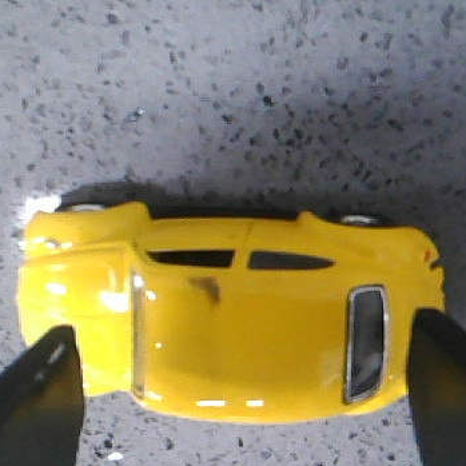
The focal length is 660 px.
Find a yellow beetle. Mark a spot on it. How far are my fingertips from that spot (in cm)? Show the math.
Where the fingertips would meet: at (255, 368), depth ≈ 11.7 cm
Yellow beetle: at (245, 319), depth ≈ 13.7 cm
Ahead = object depth − fingertip depth = 13.7 − 11.7 = 2.0 cm
Right of the fingertips ≈ -0.2 cm
Down from the fingertips ≈ -0.4 cm
Total distance = √(ahead² + right² + down²) = √(2.0² + (-0.2)² + (-0.4)²) = 2.0 cm
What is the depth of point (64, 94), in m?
0.17
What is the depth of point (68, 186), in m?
0.18
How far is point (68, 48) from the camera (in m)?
0.17
